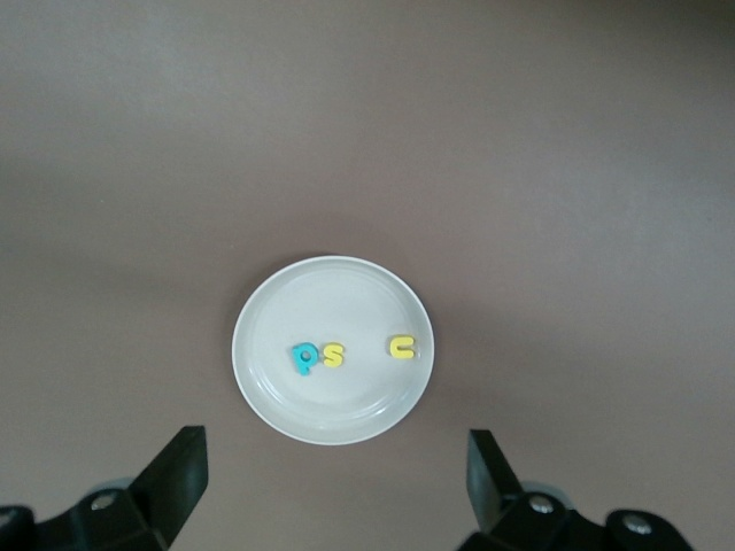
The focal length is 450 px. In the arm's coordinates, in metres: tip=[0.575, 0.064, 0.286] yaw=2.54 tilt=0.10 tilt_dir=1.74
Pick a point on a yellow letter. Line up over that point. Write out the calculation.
Yellow letter: pixel (402, 343)
Spot straight below the gripper: (337, 285)
Gap right in the picture ≈ 0.065 m
Gap up in the picture ≈ -0.061 m
Picture right, in the arm's axes = (cos(yaw), sin(yaw)) = (cos(2.54), sin(2.54)) = (-0.824, 0.566)
Picture up, in the arm's axes = (-sin(yaw), cos(yaw)) = (-0.566, -0.824)
Move = gap right * picture right + gap up * picture up = 0.065 * (-0.824, 0.566) + (-0.061) * (-0.566, -0.824) = (-0.019, 0.087) m
Target = tip + move = (0.575, 0.064) + (-0.019, 0.087) = (0.556, 0.151) m
Length of the move = sqrt((-0.019)^2 + 0.087^2) = 0.089 m
Lined up before moving (within 0.02 m)? 0.089 >= 0.02, so no
